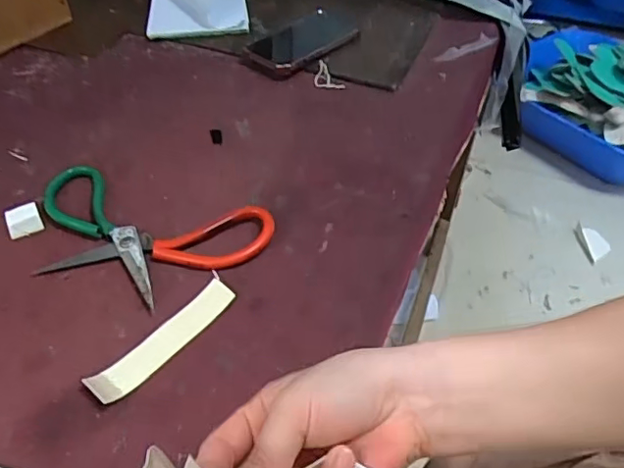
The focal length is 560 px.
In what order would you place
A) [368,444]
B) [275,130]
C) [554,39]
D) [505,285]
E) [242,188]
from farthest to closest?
1. [554,39]
2. [505,285]
3. [275,130]
4. [242,188]
5. [368,444]

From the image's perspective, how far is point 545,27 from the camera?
2.08 metres

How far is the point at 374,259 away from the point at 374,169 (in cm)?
12.5

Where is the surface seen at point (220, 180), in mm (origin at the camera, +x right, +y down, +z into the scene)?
(-88, -52, 531)

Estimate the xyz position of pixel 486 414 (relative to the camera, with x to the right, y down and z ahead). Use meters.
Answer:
(0.085, 0.089, 0.273)

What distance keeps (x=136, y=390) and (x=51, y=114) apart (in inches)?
14.38

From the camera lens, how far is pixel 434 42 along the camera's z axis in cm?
71.7

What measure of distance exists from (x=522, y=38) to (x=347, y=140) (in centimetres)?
34.9

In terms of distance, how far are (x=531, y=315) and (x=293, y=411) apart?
1.12m

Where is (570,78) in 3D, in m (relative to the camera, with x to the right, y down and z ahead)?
(0.722, -0.436, 1.542)

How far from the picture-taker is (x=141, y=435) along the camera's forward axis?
1.194 feet

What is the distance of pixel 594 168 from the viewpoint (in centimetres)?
151.5

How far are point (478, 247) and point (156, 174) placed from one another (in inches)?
40.45

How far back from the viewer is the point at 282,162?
560 millimetres

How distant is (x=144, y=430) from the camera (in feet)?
1.20

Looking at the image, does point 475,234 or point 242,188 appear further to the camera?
point 475,234

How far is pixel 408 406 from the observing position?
270 mm

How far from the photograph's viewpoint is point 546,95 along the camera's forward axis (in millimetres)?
1540

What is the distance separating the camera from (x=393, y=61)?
690mm

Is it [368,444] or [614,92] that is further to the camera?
[614,92]

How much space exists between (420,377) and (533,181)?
53.89 inches

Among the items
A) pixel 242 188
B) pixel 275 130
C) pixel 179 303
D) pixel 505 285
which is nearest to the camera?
pixel 179 303

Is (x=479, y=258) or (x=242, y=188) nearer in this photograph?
(x=242, y=188)
